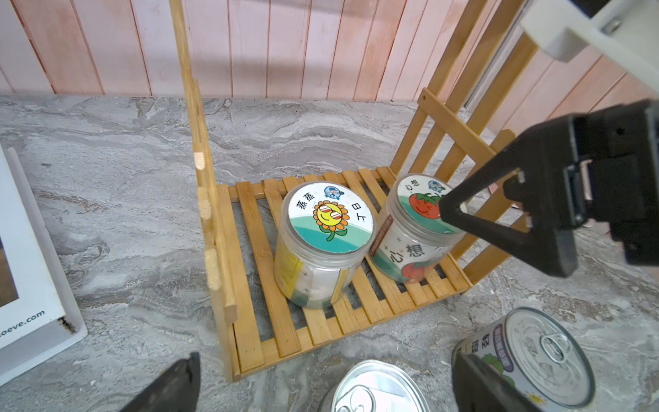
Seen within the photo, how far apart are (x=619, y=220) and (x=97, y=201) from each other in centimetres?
43.2

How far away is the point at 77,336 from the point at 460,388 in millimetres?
292

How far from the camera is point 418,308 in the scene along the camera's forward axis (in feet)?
0.98

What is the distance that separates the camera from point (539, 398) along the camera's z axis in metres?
0.20

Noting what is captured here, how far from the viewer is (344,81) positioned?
613 mm

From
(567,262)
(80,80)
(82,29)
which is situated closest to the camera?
(567,262)

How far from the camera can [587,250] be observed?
0.46 m

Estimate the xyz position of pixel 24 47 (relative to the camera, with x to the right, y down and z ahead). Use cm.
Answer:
(-44.1, -21.5, 39.0)

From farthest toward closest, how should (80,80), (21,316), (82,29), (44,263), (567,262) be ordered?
(80,80)
(82,29)
(44,263)
(21,316)
(567,262)

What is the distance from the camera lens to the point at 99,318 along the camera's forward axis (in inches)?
9.26

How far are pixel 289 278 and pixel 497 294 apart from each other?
0.28 metres

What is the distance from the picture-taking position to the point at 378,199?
1.252 ft

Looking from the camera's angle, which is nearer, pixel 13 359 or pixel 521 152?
pixel 521 152

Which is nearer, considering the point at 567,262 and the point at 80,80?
the point at 567,262

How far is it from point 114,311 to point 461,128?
39.0 centimetres

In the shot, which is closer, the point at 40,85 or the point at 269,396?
the point at 269,396

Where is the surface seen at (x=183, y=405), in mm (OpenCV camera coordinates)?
(-45, 57, 80)

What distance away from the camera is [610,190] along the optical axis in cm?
11.2

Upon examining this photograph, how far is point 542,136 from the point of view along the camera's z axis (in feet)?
0.39

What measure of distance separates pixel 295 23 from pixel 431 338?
52.4 centimetres

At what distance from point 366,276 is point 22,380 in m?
0.29

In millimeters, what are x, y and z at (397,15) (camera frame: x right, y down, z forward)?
(139, -364, 563)

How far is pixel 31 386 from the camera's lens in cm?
19.8
